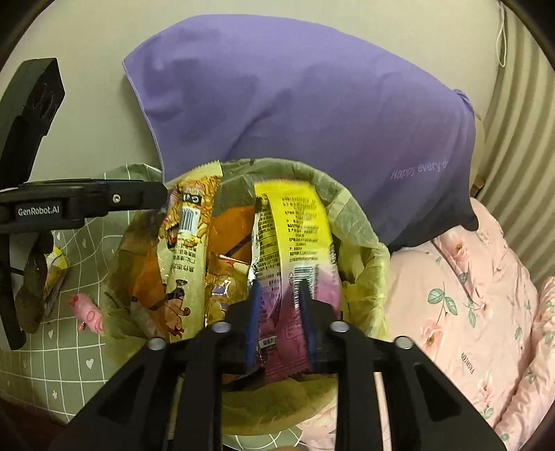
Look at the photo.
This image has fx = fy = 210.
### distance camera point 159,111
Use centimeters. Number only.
22.9

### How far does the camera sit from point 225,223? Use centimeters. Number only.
16.2

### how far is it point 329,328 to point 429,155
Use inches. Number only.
22.2

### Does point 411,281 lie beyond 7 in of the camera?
Yes.

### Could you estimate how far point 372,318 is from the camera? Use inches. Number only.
4.2

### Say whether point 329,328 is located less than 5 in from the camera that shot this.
Yes.

